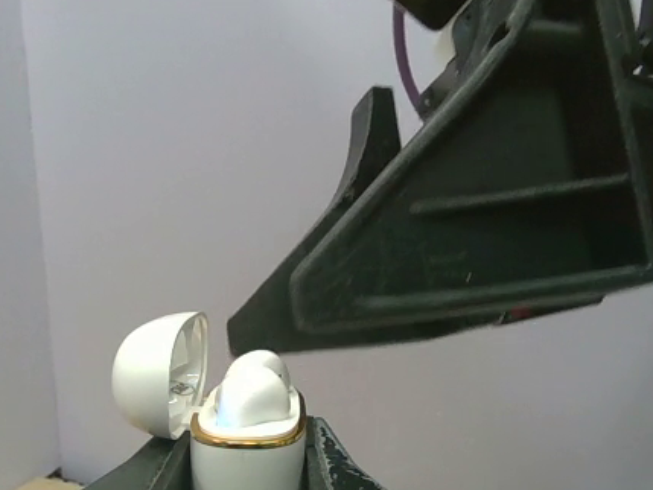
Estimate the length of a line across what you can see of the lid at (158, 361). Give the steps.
True span: about 2.3 cm
Opposite edges: (155, 435), (161, 317)
Apparent span = sqrt((161 - 155)^2 + (435 - 317)^2) = 118 px
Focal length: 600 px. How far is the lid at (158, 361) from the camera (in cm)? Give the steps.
Distance from the camera = focal length * true span / apparent span = 600 * 2.3 / 118 = 11.7 cm
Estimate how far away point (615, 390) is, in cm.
63.5
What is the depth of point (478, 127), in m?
0.139
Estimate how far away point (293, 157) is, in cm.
68.7
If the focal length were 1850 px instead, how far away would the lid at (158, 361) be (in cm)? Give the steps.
Distance from the camera = focal length * true span / apparent span = 1850 * 2.3 / 118 = 36.1 cm
